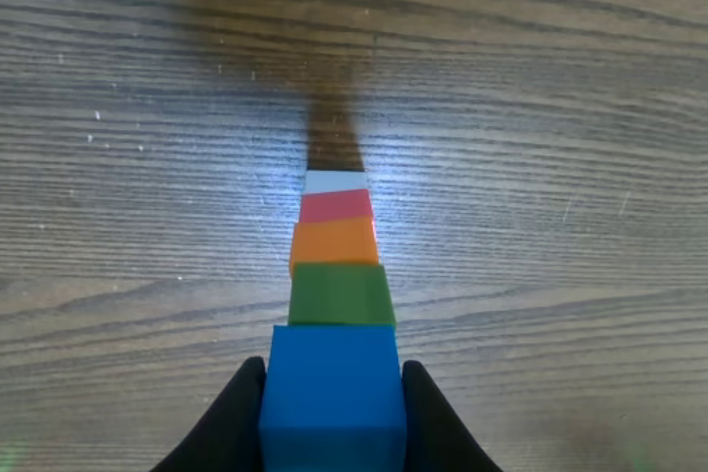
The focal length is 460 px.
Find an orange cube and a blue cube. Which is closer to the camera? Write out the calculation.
Orange cube: pixel (337, 241), depth ≈ 13.5 cm
Blue cube: pixel (331, 423), depth ≈ 7.6 cm
Compare the depths: 7.6 < 13.5
Closer: blue cube
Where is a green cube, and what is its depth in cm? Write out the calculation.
Location: (339, 290)
Opposite edges: (292, 293), (389, 295)
Span in pixels = √((389 - 292)² + (295 - 293)²) = 97 px
Real span ≈ 2.4 cm
Distance = focal length × real span / span in pixels = 460 × 2.4 / 97 = 11.4 cm
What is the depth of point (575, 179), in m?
0.20
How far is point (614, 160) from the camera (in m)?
0.20
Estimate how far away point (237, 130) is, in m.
0.19
